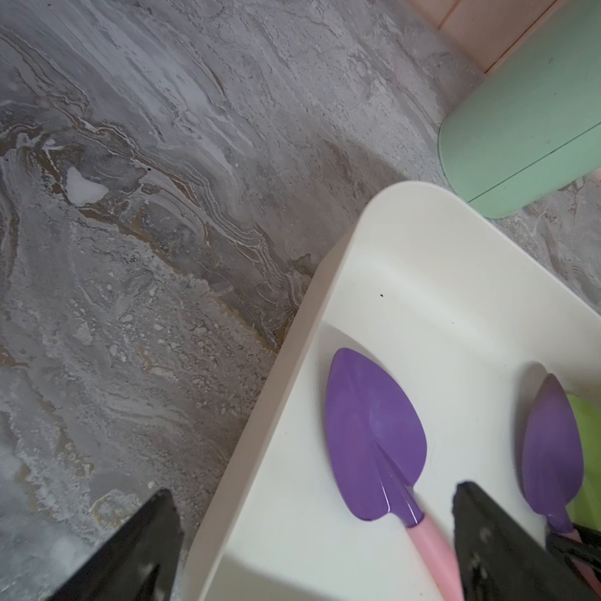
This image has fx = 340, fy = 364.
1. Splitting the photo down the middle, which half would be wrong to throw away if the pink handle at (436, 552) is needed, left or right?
right
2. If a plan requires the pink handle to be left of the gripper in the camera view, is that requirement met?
no
